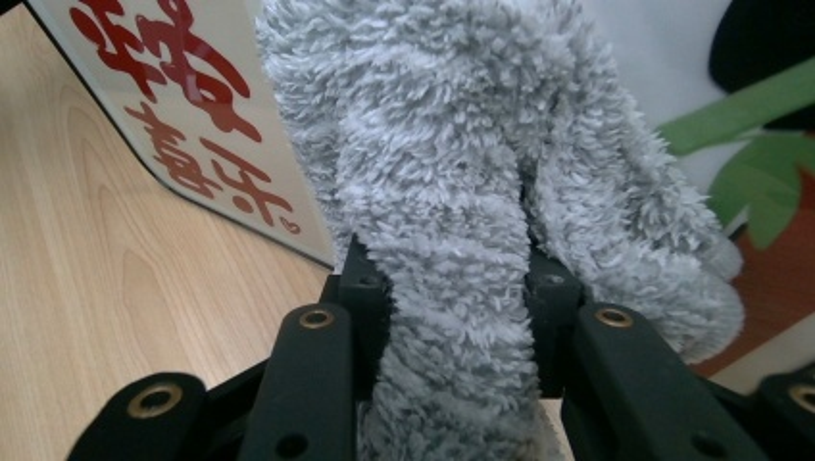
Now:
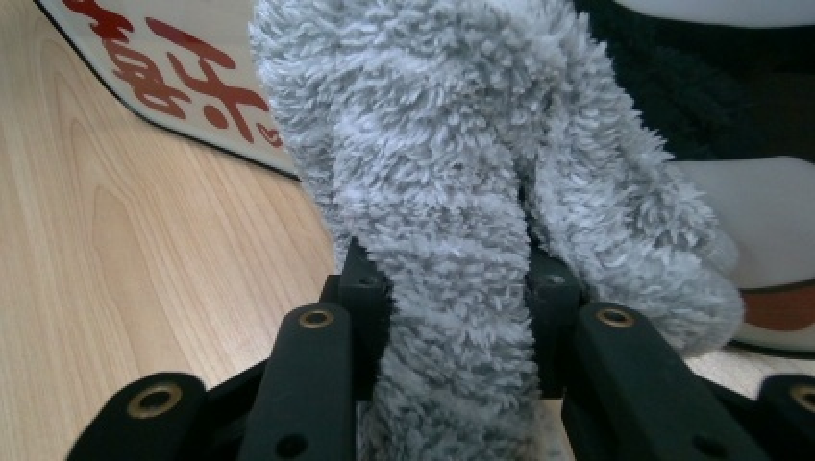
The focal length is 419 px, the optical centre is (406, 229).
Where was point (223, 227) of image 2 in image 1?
[244, 294]
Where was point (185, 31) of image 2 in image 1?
[232, 151]
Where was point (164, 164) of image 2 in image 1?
[188, 233]
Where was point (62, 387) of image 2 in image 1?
hidden
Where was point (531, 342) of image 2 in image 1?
moved
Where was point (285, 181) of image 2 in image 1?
[299, 259]
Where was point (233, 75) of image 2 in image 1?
[268, 185]
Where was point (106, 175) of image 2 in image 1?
[134, 240]
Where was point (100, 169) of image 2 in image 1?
[128, 234]
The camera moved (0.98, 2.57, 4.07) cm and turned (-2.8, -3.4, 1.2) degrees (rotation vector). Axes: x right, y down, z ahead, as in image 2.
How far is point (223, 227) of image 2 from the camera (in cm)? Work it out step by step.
Match in image 1: (244, 294)
Lens distortion: small
Without the rotation = (244, 294) rotated by (2.8, 3.4, -1.2) degrees = (274, 275)
Disparity in x = 274 - 223 = 51 px
Pixels from centre = 274 - 406 = -132 px
Depth = (focal length × move right - pixels from centre × move ahead) / disparity = (419 × 0.98 - (-132) × 4.07) / 51 = (410.62 - (-537.24)) / 51 = 947.86 / 51 = 18.6 cm
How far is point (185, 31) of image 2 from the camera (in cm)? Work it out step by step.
Match in image 1: (232, 151)
Lens distortion: small
Without the rotation = (232, 151) rotated by (2.8, 3.4, -1.2) degrees = (257, 135)
Disparity in y = 135 - 31 = 104 px
Pixels from centre = 135 - 229 = -94 px
Depth = (focal length × move down - pixels from centre × move ahead) / disparity = (419 × 2.57 - (-94) × 4.07) / 104 = (1076.83 - (-382.58)) / 104 = 1459.41 / 104 = 14.0 cm
